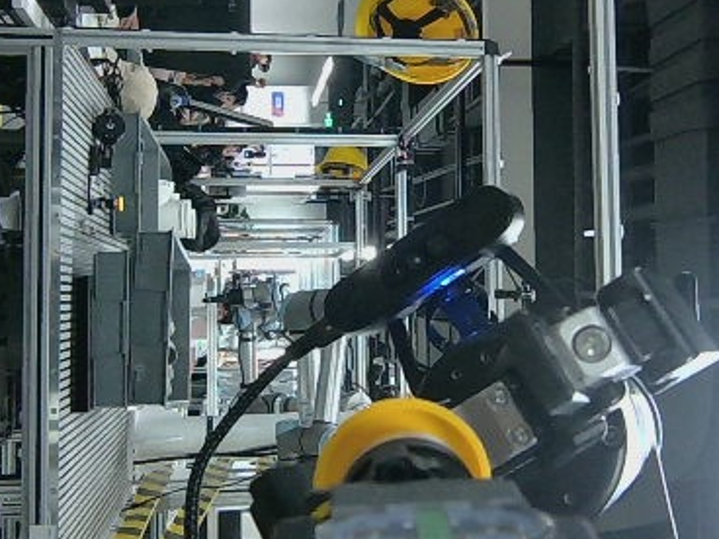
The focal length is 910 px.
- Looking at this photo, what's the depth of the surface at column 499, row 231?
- Looks like 34.5 cm.
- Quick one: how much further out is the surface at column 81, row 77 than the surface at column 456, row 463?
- Around 189.0 cm deeper.
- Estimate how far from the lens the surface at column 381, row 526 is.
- The camera is 13.6 cm from the surface at column 381, row 526.
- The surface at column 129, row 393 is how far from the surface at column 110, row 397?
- About 4.3 cm, straight-line.
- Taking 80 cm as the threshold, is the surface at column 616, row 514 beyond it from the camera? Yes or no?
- No.
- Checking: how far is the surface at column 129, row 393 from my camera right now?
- I'd estimate 204.0 cm.
